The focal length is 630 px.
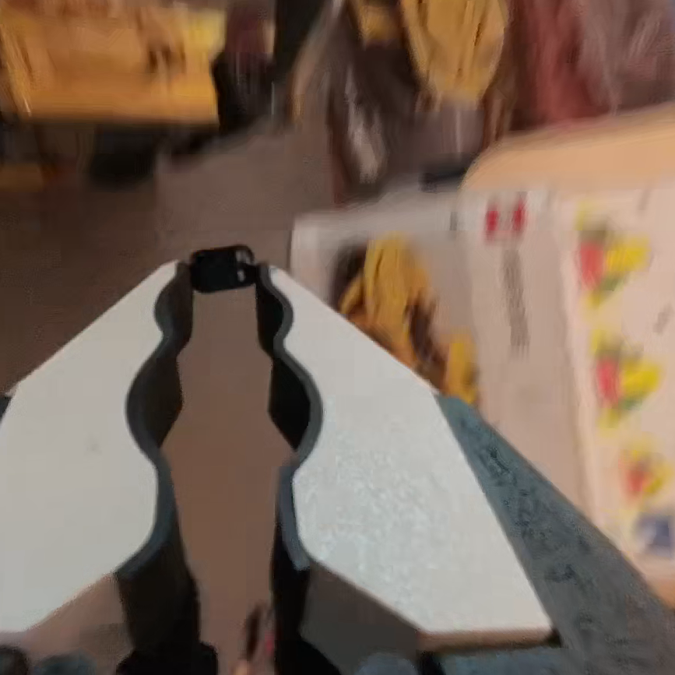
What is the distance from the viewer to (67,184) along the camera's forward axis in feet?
1.13

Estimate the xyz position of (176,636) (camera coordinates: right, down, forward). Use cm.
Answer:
(-10.4, 18.7, 37.9)

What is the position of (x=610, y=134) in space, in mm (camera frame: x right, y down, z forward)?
(186, -144, 488)

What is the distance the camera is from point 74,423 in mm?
85

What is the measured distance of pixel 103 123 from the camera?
240 mm

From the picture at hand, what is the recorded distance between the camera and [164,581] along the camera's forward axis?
73 mm

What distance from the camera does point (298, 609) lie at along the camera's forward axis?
7.4cm

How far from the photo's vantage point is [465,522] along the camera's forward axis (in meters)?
0.08

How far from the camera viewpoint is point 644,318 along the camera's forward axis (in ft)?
1.58

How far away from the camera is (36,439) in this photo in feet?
0.27

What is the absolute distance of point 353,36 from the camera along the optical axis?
22.25 inches
